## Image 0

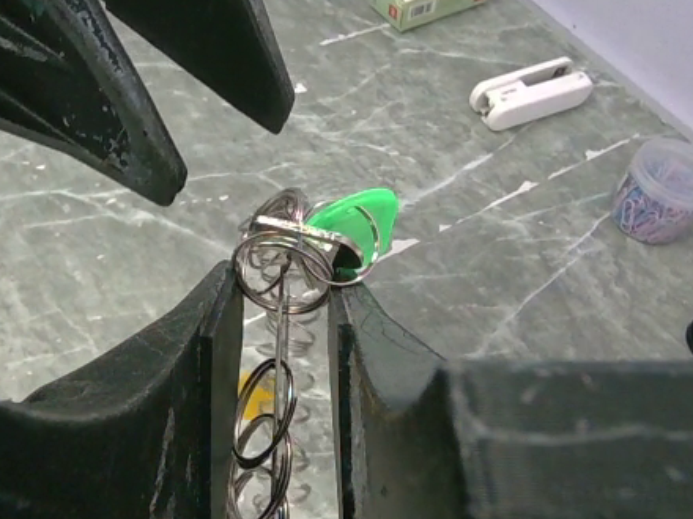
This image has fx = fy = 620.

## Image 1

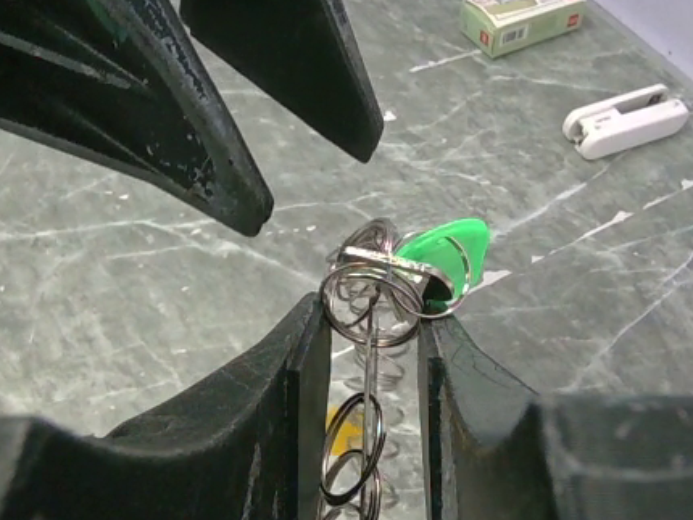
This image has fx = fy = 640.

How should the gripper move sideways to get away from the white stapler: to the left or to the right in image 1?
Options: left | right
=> left
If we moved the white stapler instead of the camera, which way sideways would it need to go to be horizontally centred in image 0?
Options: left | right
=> left
